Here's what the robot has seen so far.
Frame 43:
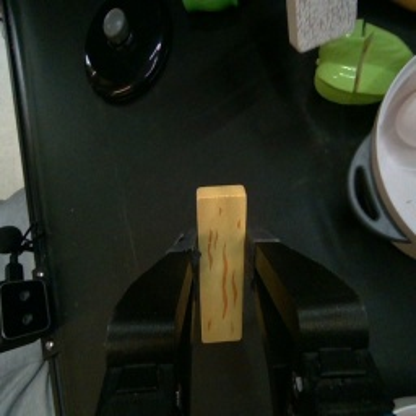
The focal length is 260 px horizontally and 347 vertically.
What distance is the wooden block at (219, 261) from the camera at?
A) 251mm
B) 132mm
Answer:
B)
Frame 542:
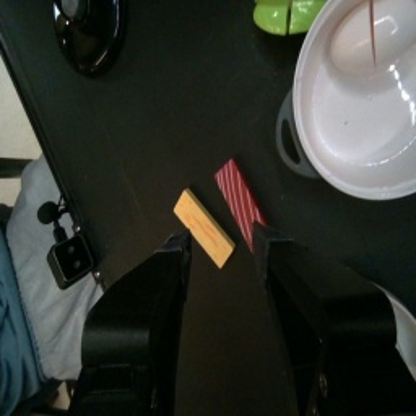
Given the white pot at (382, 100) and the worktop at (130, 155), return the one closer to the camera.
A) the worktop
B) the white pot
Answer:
B)
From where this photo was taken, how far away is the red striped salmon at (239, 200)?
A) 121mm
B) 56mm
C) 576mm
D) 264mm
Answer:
D)
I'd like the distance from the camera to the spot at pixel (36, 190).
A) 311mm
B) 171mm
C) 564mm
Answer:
C)
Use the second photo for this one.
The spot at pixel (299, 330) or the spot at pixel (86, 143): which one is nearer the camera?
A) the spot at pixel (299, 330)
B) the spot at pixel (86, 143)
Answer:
A)
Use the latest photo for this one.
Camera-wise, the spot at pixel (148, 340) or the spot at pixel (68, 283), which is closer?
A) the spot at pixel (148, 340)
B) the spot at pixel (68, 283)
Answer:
A)
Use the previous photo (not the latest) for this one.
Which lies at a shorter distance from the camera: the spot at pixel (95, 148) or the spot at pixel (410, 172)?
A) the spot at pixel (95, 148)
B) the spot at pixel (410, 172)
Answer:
B)
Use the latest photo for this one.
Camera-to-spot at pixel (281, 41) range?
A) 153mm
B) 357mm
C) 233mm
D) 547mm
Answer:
C)
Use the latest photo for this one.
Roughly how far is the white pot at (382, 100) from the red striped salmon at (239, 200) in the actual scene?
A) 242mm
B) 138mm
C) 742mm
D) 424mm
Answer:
B)
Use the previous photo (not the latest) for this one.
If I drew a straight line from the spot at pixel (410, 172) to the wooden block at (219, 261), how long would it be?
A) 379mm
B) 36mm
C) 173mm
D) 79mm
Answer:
C)
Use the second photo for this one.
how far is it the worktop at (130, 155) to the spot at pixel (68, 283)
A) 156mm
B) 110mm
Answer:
A)
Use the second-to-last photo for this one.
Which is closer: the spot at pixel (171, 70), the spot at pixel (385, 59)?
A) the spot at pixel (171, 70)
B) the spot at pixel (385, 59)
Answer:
B)
